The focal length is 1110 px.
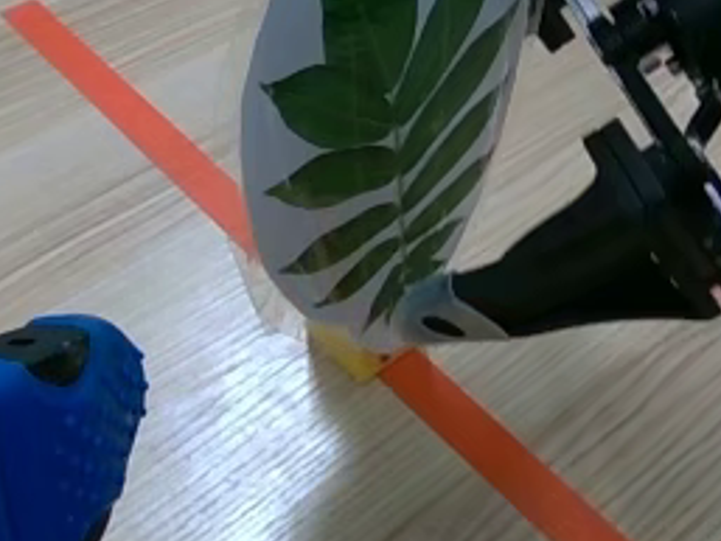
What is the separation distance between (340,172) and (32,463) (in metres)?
0.195

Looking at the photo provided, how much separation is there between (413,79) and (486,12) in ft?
0.079

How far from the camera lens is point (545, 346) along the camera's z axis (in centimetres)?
41.6

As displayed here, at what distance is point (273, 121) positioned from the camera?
277 millimetres

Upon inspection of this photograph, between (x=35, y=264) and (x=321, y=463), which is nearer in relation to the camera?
(x=321, y=463)

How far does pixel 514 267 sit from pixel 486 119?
41 millimetres

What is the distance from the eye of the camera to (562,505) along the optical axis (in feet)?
1.215

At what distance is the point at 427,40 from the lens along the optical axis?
0.885ft

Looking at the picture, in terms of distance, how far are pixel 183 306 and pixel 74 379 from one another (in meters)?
0.323

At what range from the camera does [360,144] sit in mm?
283

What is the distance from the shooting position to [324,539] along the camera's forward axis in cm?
36.3

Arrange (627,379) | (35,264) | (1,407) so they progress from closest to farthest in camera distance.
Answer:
(1,407) → (627,379) → (35,264)

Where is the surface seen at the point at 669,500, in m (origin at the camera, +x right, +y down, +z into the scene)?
(0.106, 0.079, 0.372)

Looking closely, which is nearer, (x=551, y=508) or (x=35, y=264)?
(x=551, y=508)

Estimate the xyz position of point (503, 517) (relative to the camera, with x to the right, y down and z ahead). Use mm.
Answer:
(48, 84, 368)

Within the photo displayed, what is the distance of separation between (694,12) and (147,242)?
252 millimetres

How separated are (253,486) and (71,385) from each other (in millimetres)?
277

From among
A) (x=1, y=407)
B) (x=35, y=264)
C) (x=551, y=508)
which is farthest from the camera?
(x=35, y=264)

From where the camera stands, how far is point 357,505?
371 millimetres

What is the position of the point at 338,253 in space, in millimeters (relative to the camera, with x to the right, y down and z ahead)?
(-6, -4, 310)

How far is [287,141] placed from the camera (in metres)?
0.281

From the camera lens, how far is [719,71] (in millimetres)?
281
